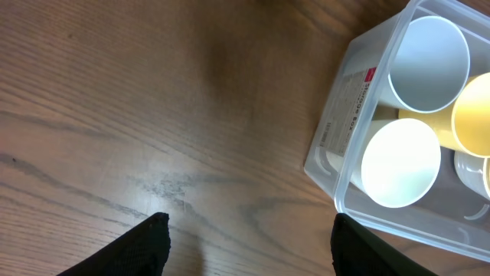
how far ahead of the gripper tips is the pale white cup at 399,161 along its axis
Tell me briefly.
4.4 inches more.
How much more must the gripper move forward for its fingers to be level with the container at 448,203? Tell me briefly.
7.5 inches more.
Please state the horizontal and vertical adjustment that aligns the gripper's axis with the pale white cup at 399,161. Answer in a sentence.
You'd move 5.2 inches to the right and 1.5 inches down.
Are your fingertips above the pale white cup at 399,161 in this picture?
No.
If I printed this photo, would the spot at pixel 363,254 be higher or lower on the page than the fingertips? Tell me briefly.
The spot at pixel 363,254 is lower in the photo.
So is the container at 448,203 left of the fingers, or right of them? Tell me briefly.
Looks like right.
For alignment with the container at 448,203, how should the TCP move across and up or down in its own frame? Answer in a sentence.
To line the gripper up with the container at 448,203 in its own frame, it should move 10.7 inches to the right and 6.0 inches down.
